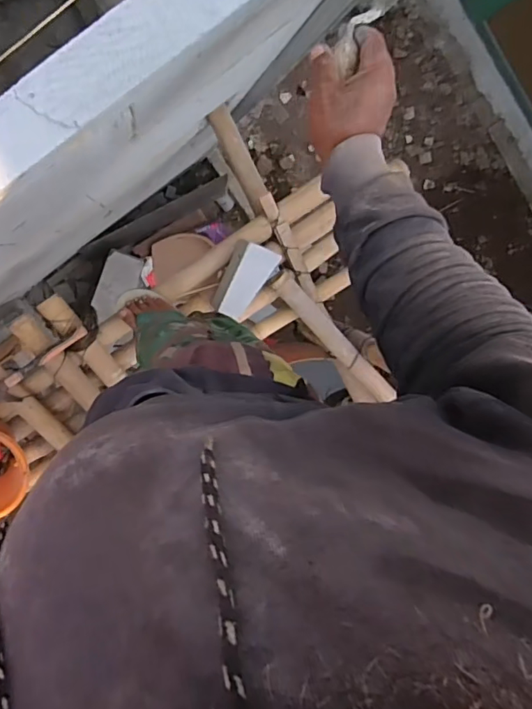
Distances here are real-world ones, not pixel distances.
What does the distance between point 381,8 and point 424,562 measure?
542 mm

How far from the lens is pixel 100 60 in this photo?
19.86 inches

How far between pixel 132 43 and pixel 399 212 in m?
0.327

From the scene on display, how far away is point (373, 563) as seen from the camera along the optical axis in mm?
204

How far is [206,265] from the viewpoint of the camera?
1.366 metres

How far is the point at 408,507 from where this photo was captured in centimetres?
22.0

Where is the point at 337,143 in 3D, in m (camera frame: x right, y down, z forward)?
(0.065, -0.206, 0.508)

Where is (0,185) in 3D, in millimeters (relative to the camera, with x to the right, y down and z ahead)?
(-291, -187, 514)

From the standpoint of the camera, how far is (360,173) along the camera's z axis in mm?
482

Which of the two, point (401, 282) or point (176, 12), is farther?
point (176, 12)

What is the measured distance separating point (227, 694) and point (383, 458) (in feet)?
0.381

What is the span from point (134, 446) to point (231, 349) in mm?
280

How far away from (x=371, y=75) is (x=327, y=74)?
43mm

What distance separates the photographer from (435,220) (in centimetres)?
48.9

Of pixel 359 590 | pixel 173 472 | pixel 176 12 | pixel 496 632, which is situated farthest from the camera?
pixel 176 12

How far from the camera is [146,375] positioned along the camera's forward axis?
53.8 cm

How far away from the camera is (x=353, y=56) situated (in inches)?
20.92

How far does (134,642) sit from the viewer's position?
221 mm

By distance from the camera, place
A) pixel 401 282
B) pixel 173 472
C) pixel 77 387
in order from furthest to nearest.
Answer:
pixel 77 387 → pixel 401 282 → pixel 173 472

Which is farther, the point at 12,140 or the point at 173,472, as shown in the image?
the point at 12,140

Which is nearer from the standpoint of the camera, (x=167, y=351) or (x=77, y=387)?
(x=167, y=351)

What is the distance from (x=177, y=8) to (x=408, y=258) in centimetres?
35.8

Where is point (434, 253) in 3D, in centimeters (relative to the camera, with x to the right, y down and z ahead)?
(13.5, -8.8, 46.3)
